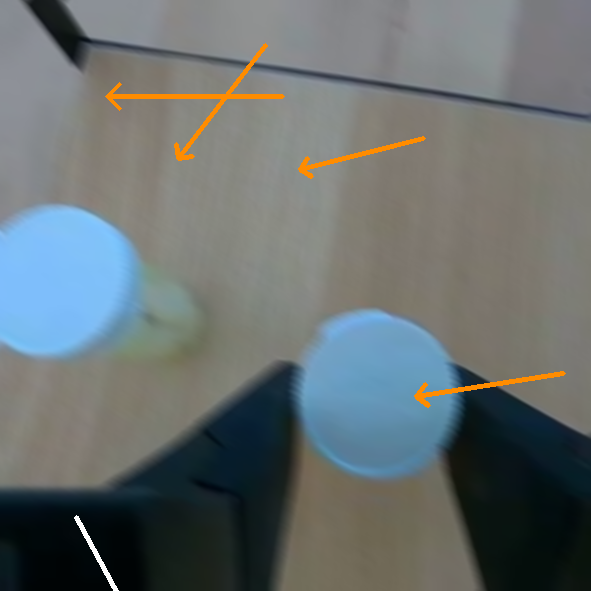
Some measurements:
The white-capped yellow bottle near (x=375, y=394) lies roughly 0.027 metres from the fingertips.
